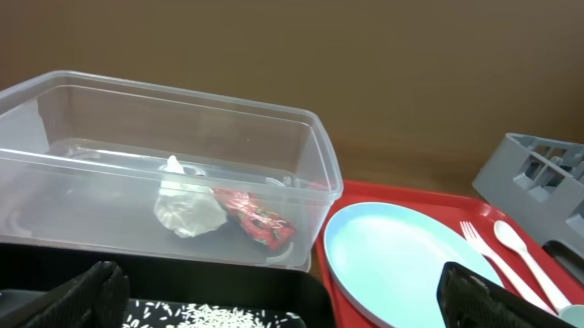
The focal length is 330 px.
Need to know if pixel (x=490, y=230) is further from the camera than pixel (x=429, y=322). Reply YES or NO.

YES

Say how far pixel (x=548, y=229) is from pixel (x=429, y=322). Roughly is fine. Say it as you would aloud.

Twenty-six centimetres

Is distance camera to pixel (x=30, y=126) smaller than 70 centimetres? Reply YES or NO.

YES

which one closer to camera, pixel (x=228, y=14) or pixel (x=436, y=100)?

Pixel (x=228, y=14)

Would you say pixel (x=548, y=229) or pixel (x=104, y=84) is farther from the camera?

Pixel (x=548, y=229)

